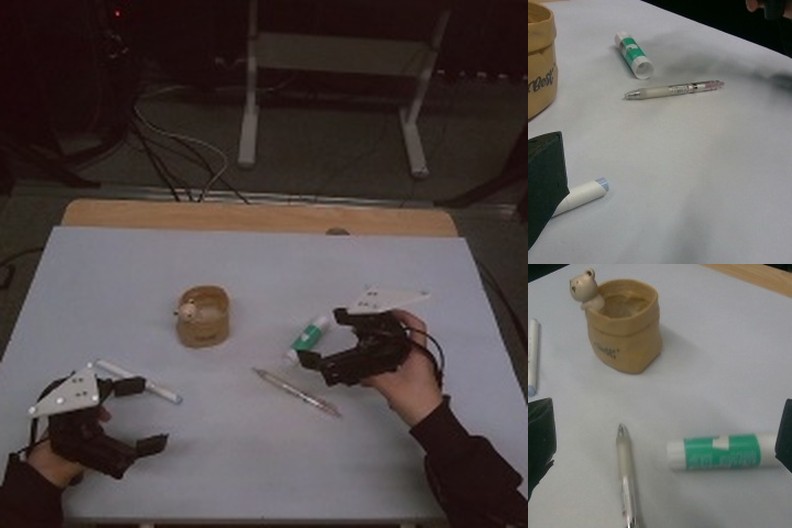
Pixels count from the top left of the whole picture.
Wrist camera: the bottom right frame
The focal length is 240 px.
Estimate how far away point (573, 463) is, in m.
0.219
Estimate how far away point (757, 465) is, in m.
0.186
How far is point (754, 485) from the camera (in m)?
0.188
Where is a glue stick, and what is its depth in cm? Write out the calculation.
Location: (721, 451)
Edges: (722, 436), (723, 469)
Size in pixels = sqrt((723 - 722)**2 + (469 - 436)**2) = 33 px
Real size ~ 2.6 cm
Depth = focal length * real size / size in pixels = 240 * 2.6 / 33 = 18.9 cm
